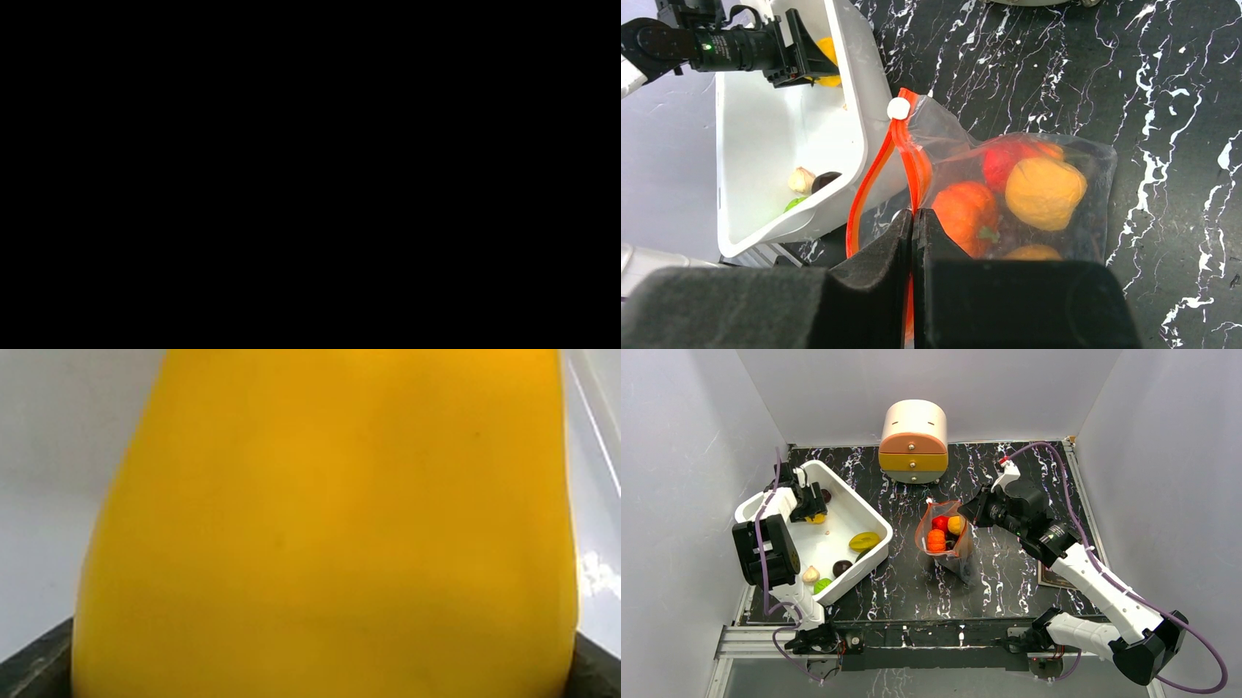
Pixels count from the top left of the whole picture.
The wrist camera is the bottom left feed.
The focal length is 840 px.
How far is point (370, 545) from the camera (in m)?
0.099
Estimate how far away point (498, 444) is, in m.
0.103
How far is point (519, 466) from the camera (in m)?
0.103
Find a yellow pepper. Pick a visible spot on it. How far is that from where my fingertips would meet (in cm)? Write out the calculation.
Where the fingertips would meet: pixel (325, 624), depth ≈ 14.9 cm
Yellow pepper: pixel (326, 530), depth ≈ 9.9 cm
Ahead = object depth − fingertip depth = 9.9 − 14.9 = -5.0 cm
Right of the fingertips ≈ 0.1 cm
Down from the fingertips ≈ -1.7 cm
Straight-line distance = √(ahead² + right² + down²) = √((-5.0)² + 0.1² + (-1.7)²) = 5.3 cm
